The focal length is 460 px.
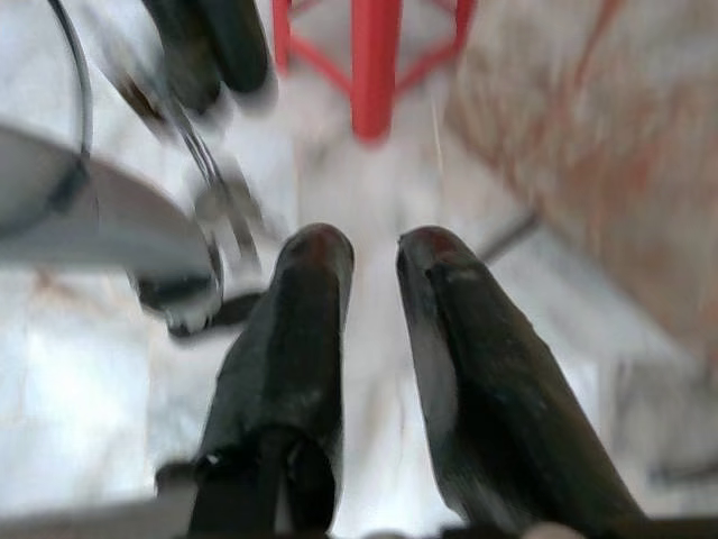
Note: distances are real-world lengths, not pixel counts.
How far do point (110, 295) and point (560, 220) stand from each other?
81.0cm

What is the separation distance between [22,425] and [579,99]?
3.244 ft

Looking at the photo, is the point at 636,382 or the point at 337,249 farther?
the point at 636,382

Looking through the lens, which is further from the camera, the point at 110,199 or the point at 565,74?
the point at 565,74

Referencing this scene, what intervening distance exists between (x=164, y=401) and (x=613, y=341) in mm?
819

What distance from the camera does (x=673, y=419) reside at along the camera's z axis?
0.79 meters

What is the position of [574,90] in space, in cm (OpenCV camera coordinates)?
(23.0, -18.3, 47.5)

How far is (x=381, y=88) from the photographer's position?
2.602 feet

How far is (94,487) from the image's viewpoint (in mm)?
740

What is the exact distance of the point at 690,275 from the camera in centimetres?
48.1

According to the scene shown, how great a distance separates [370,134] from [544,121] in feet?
1.51

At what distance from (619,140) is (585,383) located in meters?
0.50

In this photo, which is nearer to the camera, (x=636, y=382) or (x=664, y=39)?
(x=664, y=39)

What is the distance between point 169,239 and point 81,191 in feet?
0.30

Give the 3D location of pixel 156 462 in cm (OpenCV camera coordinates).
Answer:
(-33.4, 33.0, 74.9)

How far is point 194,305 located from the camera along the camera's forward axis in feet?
1.46

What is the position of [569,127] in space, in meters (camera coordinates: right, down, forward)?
(0.239, -0.153, 0.506)

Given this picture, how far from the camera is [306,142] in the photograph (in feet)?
3.41

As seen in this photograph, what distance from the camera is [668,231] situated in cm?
47.4

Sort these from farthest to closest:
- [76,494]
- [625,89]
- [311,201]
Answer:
[311,201], [76,494], [625,89]

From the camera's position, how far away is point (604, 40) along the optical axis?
422mm

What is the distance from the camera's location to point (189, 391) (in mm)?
797

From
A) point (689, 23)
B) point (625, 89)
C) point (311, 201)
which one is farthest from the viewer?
point (311, 201)
